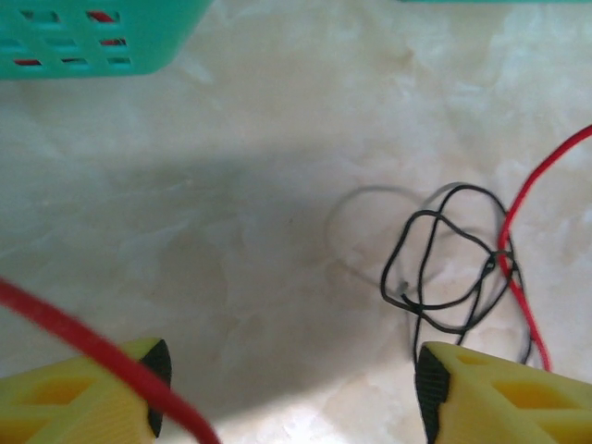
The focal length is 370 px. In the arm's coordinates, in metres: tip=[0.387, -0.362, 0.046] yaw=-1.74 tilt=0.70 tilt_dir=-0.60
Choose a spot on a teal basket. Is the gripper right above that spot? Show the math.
Teal basket: at (52, 39)
Where the gripper would land: (266, 343)
Gap right in the image ≈ -0.060 m
Gap up in the image ≈ 0.070 m
Image right, in the arm's axes = (cos(yaw), sin(yaw)) = (cos(-1.74), sin(-1.74)) = (-0.168, -0.986)
Image up, in the arm's axes = (-sin(yaw), cos(yaw)) = (0.986, -0.168)
Move = gap right · image right + gap up · image up = -0.060 · (-0.168, -0.986) + 0.070 · (0.986, -0.168) = (0.079, 0.047) m
New position = tip + move = (0.387, -0.362) + (0.079, 0.047) = (0.466, -0.315) m
Distance to move = √(0.079² + 0.047²) = 0.092 m
Lined up (within 0.02 m)? 0.092 ≥ 0.02, so no
